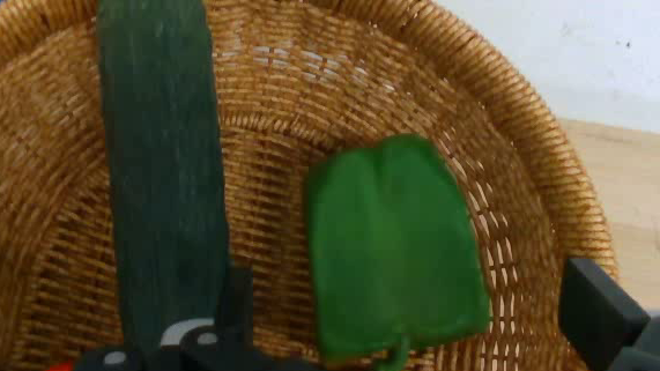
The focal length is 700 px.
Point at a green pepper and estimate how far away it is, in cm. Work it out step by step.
Location: (399, 284)
Endpoints: (365, 149), (410, 351)
Size in pixels = sqrt((410 - 365)^2 + (351 - 149)^2) = 207 px
Actual size ≈ 7.3 cm
Distance = focal length * actual size / size in pixels = 700 * 7.3 / 207 = 24.7 cm
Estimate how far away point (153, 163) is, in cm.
22.4
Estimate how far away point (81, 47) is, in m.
0.28
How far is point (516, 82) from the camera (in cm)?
24.9
